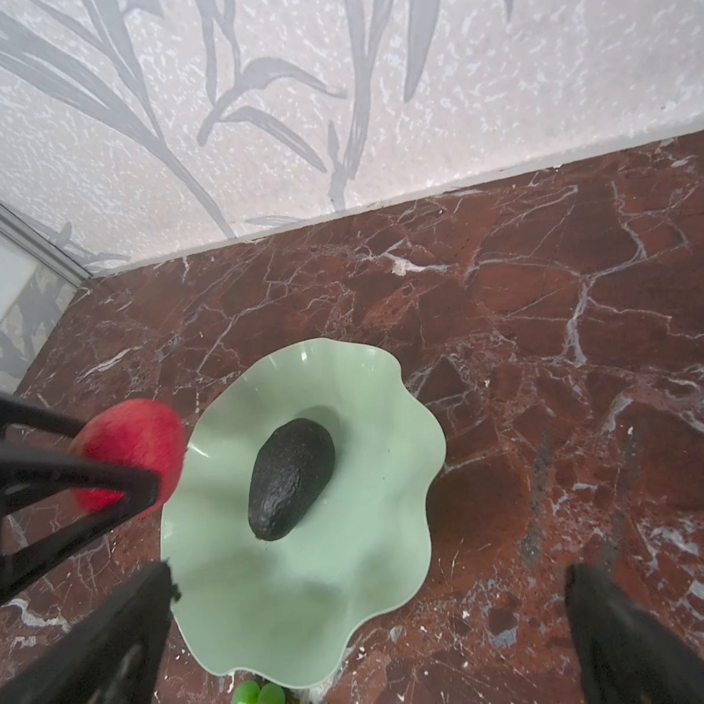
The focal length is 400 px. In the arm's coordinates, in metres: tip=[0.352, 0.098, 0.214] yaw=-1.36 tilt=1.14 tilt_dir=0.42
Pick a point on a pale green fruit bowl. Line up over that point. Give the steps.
Pale green fruit bowl: at (269, 612)
Spot straight below the gripper: (493, 631)
Gap right in the image ~ -0.147 m
Gap up in the image ~ 0.013 m
Image right, in the arm's axes = (cos(yaw), sin(yaw)) = (cos(-1.36), sin(-1.36)) = (0.209, -0.978)
Image up, in the arm's axes = (-sin(yaw), cos(yaw)) = (0.978, 0.209)
Move = gap right * image right + gap up * image up = -0.147 * (0.209, -0.978) + 0.013 * (0.978, 0.209) = (-0.018, 0.146) m
New position = tip + move = (0.352, 0.098) + (-0.018, 0.146) = (0.334, 0.244) m
Length of the move = sqrt((-0.018)**2 + 0.146**2) = 0.147 m
Lined up already (within 0.02 m)? 0.147 >= 0.02, so no
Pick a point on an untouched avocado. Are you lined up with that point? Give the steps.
Untouched avocado: at (293, 467)
Spot straight below the gripper: (493, 631)
Gap right in the image ~ -0.120 m
Gap up in the image ~ 0.097 m
Image right, in the arm's axes = (cos(yaw), sin(yaw)) = (cos(-1.36), sin(-1.36)) = (0.209, -0.978)
Image up, in the arm's axes = (-sin(yaw), cos(yaw)) = (0.978, 0.209)
Move = gap right * image right + gap up * image up = -0.120 * (0.209, -0.978) + 0.097 * (0.978, 0.209) = (0.070, 0.138) m
New position = tip + move = (0.352, 0.098) + (0.070, 0.138) = (0.422, 0.236) m
Length of the move = sqrt(0.070**2 + 0.138**2) = 0.155 m
Lined up (within 0.02 m)? 0.155 >= 0.02, so no
